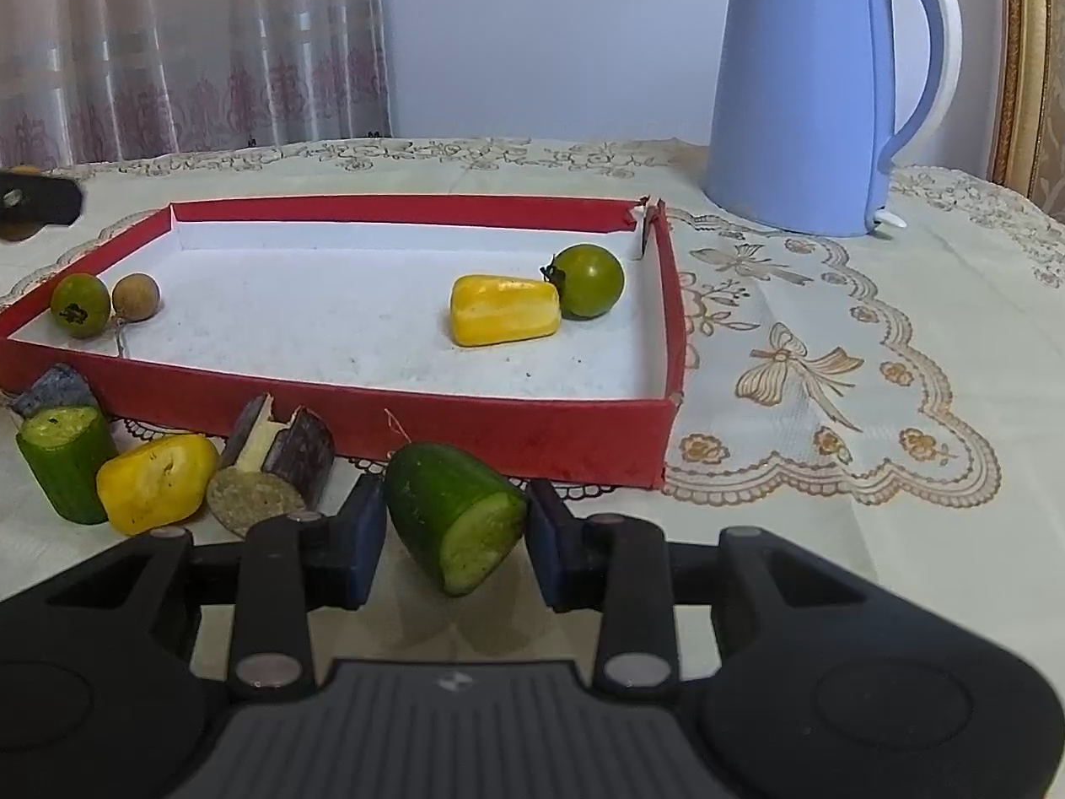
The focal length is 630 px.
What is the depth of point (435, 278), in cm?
33.8
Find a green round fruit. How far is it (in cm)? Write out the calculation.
Pixel: (587, 275)
Edges: (571, 247), (604, 313)
Size in the image = sqrt((604 - 571)**2 + (313 - 247)**2) = 74 px
Real size ~ 3.4 cm
Distance = focal length * real size / size in the image = 630 * 3.4 / 74 = 28.9 cm
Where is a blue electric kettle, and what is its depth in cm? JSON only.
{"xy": [807, 146], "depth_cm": 38.1}
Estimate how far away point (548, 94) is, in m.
1.185
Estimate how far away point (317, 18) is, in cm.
122.6
